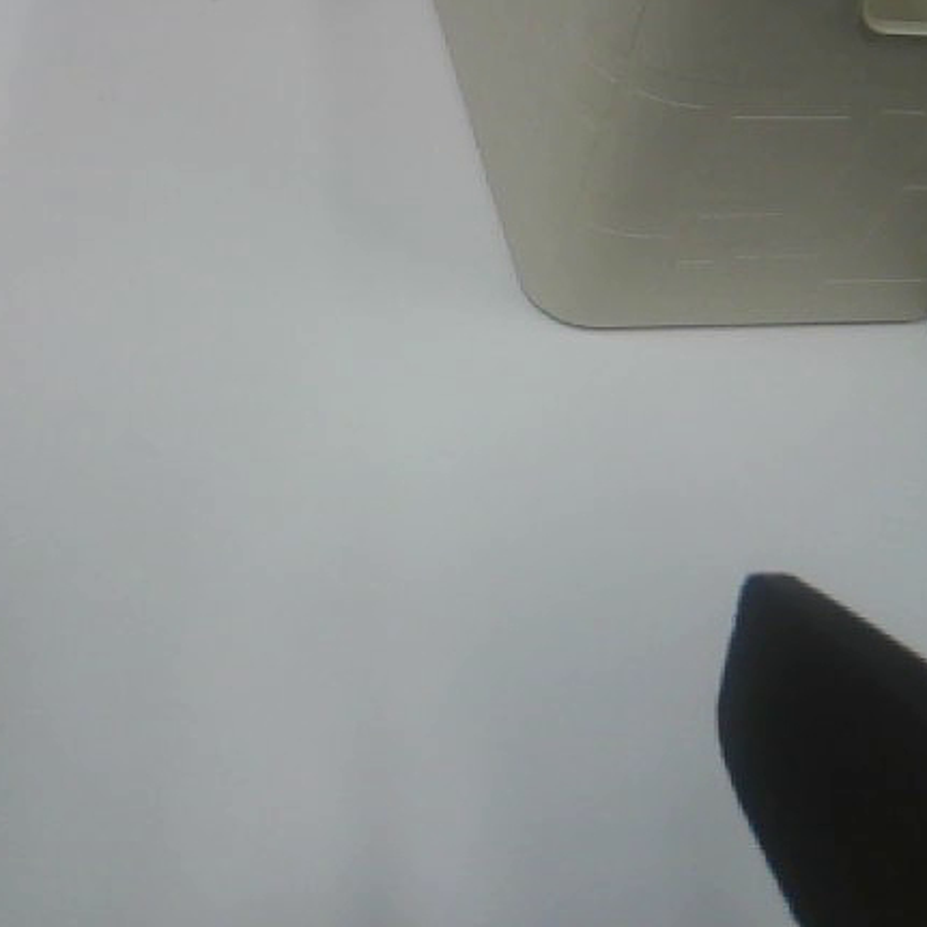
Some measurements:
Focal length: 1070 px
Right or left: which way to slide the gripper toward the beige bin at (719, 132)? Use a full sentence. Relative to the end effector, the beige bin at (719, 132) falls on the right.
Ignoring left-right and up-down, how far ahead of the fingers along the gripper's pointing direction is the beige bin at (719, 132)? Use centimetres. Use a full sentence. Measured along the approach axis, the fingertips are short of the beige bin at (719, 132) by 28.6cm.
